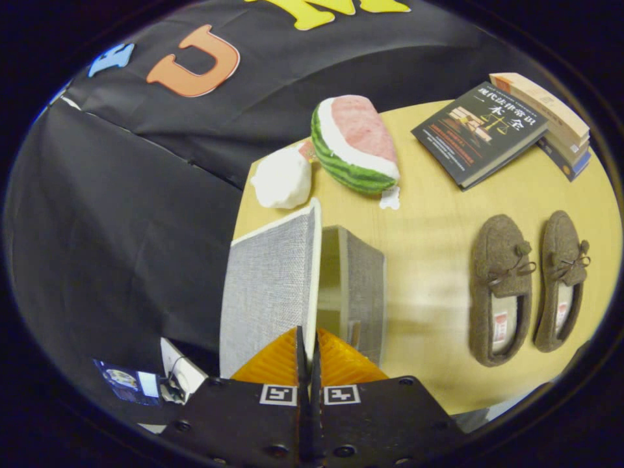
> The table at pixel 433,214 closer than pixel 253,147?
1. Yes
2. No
1
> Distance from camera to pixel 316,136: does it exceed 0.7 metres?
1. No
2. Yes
1
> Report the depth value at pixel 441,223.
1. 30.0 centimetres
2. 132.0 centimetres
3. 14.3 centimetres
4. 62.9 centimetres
1
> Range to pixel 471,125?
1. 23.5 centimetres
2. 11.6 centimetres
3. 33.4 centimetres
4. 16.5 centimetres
1
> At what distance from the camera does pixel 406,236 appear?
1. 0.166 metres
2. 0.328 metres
2
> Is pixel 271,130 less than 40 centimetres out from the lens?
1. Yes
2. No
2
